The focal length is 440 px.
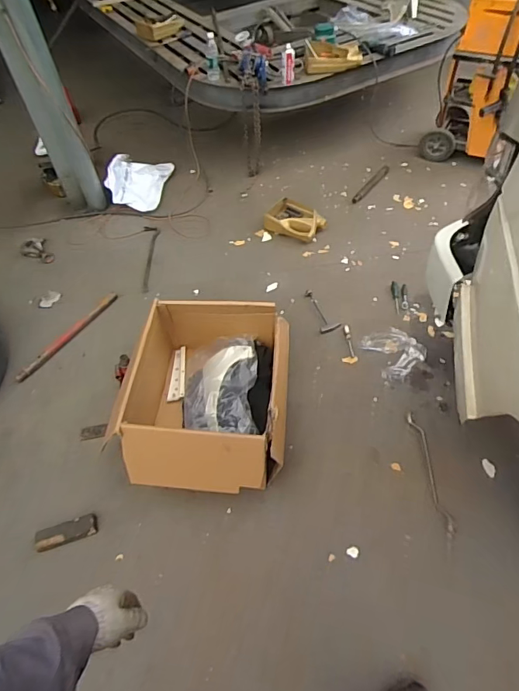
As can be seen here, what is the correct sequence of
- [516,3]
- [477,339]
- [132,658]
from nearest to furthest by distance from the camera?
[477,339], [132,658], [516,3]

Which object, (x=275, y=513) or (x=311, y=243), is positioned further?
(x=311, y=243)

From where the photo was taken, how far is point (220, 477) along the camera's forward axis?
1405 mm

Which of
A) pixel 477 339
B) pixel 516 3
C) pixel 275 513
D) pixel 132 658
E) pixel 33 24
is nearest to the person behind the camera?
pixel 477 339

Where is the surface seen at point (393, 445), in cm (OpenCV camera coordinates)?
(46.6, 34.4, 163.6)

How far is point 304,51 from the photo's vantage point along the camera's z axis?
2344mm

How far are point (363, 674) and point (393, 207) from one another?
6.706ft

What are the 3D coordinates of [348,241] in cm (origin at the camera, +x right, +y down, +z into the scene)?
(45.1, -54.6, 225.7)

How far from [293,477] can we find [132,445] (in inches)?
22.25

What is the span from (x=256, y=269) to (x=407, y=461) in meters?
1.104

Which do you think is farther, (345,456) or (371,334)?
(371,334)

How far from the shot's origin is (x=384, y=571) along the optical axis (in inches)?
56.13

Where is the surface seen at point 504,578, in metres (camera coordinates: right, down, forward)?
(0.696, 0.657, 1.388)

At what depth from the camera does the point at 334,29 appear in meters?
2.332

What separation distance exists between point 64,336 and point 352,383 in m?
1.235

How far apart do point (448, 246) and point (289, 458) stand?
2.868 feet

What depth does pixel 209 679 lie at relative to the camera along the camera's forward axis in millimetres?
1276

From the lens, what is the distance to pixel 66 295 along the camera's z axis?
2144 millimetres

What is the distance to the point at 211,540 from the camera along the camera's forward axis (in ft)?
4.787

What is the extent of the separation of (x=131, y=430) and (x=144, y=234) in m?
1.366

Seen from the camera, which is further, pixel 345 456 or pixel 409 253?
pixel 409 253

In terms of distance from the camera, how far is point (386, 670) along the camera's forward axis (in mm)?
1309

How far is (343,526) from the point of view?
58.70 inches
